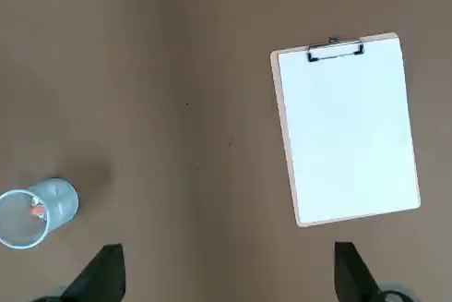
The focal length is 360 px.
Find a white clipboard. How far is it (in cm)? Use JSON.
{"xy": [348, 132], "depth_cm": 62.1}
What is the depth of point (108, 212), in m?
0.626
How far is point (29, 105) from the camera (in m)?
0.619
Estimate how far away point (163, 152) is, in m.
0.623
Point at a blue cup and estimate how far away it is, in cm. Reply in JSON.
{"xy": [29, 215], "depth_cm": 58.0}
